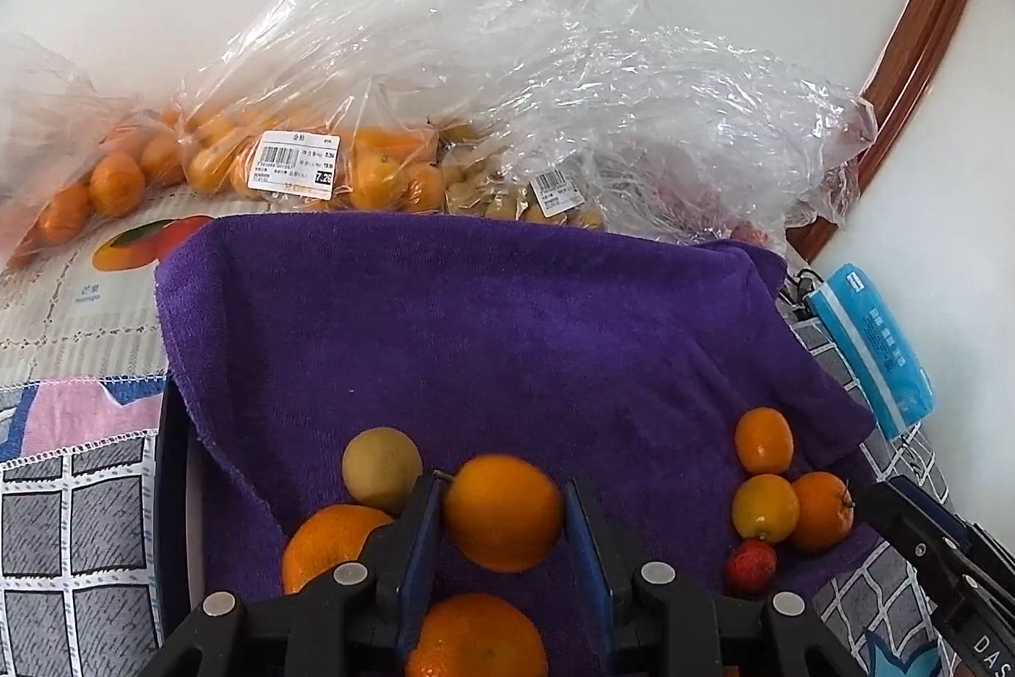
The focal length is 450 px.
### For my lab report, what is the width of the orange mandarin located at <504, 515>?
3.0 centimetres.

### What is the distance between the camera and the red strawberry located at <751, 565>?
15.1 centimetres.

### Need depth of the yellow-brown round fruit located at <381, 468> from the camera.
12.8 centimetres.

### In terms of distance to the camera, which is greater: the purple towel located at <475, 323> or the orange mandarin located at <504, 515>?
The purple towel.

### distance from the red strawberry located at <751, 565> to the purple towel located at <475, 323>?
16.4 centimetres.

